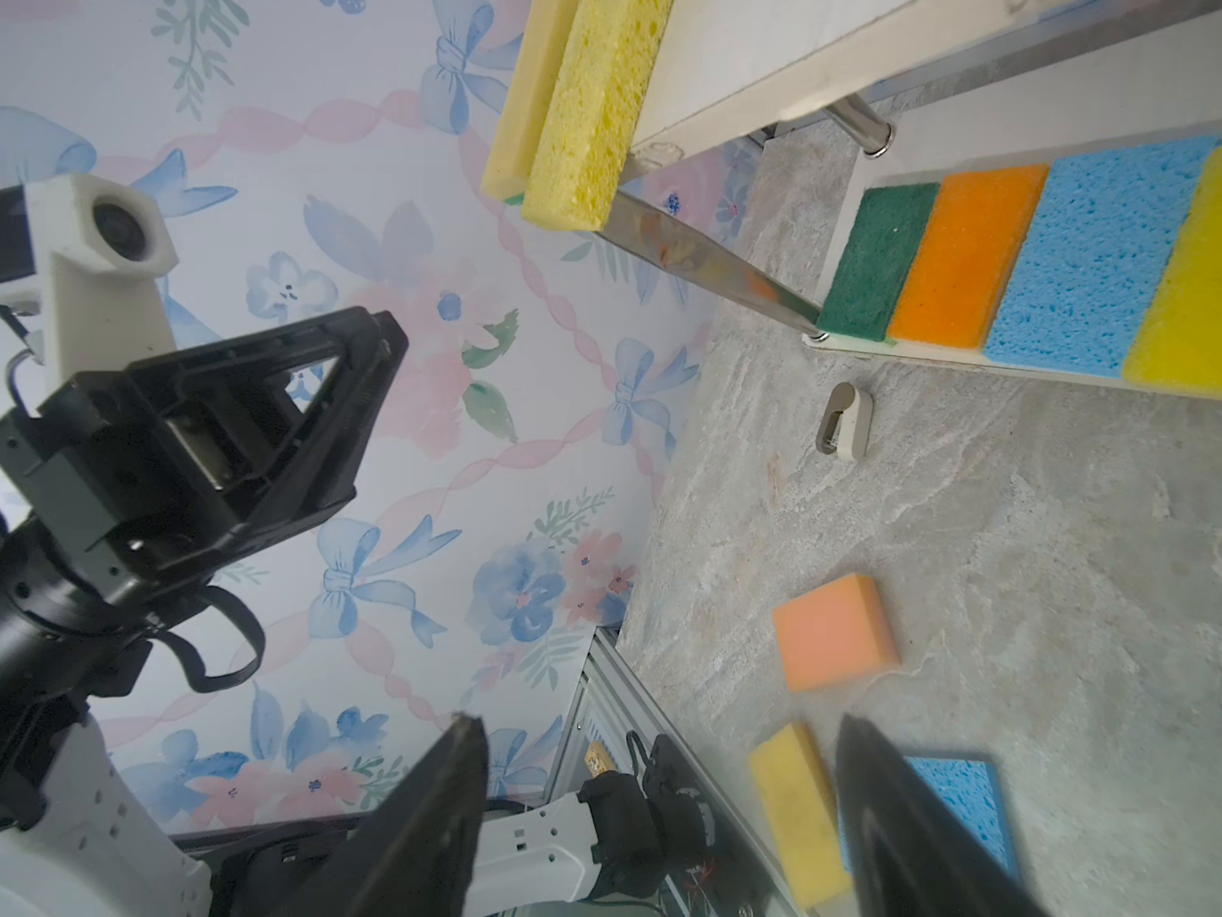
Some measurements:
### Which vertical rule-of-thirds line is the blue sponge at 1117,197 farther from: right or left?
left

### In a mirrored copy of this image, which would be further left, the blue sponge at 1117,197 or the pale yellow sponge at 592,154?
the blue sponge

